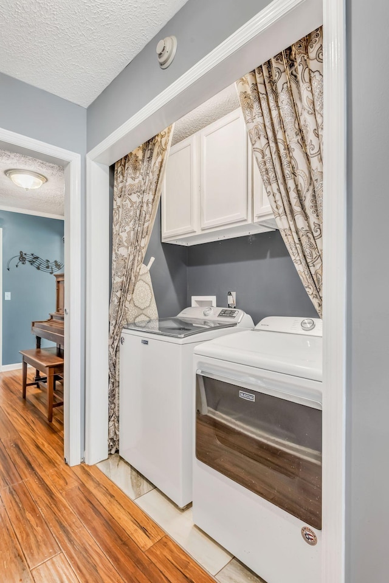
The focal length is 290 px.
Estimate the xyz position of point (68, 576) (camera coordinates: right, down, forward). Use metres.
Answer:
(-0.53, 1.20, 1.22)

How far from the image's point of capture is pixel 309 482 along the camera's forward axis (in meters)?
1.00

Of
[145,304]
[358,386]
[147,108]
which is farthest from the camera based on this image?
[145,304]

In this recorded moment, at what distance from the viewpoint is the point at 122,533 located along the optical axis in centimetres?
143

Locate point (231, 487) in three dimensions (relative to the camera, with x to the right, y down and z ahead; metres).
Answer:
(0.16, 0.86, 1.27)

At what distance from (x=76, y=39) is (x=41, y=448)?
2.68m

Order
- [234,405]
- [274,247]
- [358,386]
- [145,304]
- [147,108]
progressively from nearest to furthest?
1. [358,386]
2. [234,405]
3. [147,108]
4. [274,247]
5. [145,304]

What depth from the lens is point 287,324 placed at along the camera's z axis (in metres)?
1.73

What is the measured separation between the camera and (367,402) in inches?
29.6

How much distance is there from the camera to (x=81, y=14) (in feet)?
4.34

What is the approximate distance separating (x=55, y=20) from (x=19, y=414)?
3.09 m

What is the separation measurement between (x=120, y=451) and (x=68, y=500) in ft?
1.50

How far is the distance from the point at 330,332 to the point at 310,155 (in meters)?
0.66

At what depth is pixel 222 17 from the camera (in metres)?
1.11

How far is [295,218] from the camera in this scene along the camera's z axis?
1.14 meters

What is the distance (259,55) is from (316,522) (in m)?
1.67

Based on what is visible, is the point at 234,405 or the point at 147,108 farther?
the point at 147,108

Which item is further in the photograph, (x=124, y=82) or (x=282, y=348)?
(x=124, y=82)

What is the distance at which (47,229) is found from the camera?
15.3 ft

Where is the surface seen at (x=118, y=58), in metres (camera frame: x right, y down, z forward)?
(-0.42, -1.28, 1.59)

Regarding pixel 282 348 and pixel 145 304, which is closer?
pixel 282 348

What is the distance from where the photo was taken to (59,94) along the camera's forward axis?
1.89 meters

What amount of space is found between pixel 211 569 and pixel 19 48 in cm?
268
